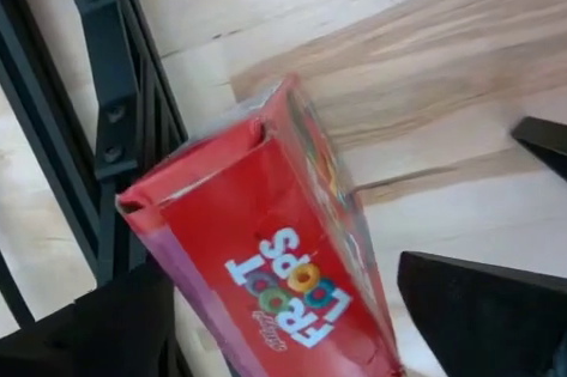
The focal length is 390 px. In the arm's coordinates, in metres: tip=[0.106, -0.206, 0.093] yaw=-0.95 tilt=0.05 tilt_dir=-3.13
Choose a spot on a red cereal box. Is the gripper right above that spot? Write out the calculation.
Red cereal box: at (241, 212)
Spot straight below the gripper: (284, 272)
Offset right in the image ≈ -0.011 m
Offset up in the image ≈ 0.028 m
Image right, in the arm's axes = (cos(yaw), sin(yaw)) = (cos(-0.95), sin(-0.95)) = (0.582, -0.813)
Image up, in the arm's axes = (-sin(yaw), cos(yaw)) = (0.813, 0.582)
Move = offset right × image right + offset up × image up = -0.011 × (0.582, -0.813) + 0.028 × (0.813, 0.582) = (0.016, 0.025) m
Goal = tip + move = (0.106, -0.206) + (0.016, 0.025) = (0.122, -0.181) m
Length of the move = √(0.016² + 0.025²) = 0.030 m
Lined up (within 0.02 m)? 0.030 ≥ 0.02, so no
